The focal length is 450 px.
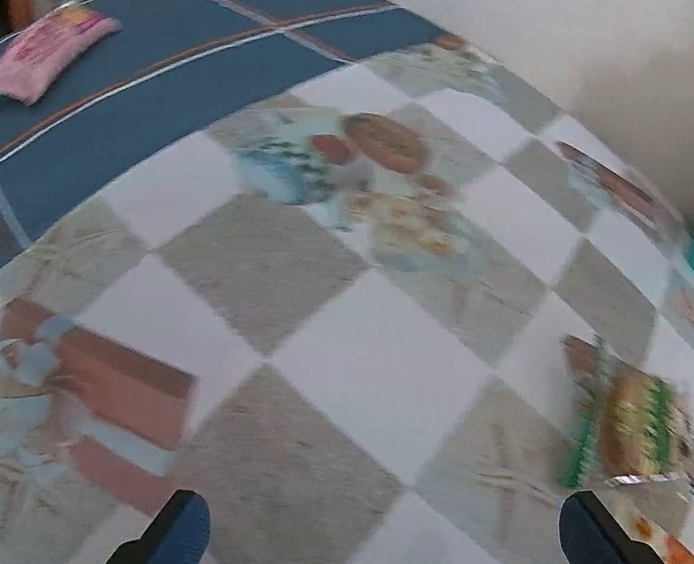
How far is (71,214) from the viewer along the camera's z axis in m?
0.173

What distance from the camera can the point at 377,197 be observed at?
0.696ft

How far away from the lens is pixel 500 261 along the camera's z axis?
0.684 ft

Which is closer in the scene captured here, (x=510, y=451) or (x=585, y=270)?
(x=510, y=451)

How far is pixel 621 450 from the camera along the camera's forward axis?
150mm

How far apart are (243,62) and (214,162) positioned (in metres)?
0.104

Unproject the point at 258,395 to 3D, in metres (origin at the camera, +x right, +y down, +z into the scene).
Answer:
(-0.031, 0.038, 0.147)

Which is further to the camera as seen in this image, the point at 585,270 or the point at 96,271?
the point at 585,270

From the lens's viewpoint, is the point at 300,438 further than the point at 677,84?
No

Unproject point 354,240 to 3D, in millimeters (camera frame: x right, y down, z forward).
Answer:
(3, -18, 194)

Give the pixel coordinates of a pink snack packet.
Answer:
[46, 52]

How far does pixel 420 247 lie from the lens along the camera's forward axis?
0.200 m

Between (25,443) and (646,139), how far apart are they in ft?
1.450

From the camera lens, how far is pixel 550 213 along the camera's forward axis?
0.242m

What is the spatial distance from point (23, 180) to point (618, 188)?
381 mm

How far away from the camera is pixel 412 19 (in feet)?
1.177

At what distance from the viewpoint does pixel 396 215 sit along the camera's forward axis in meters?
0.208

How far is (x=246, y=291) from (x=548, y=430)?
13.5cm
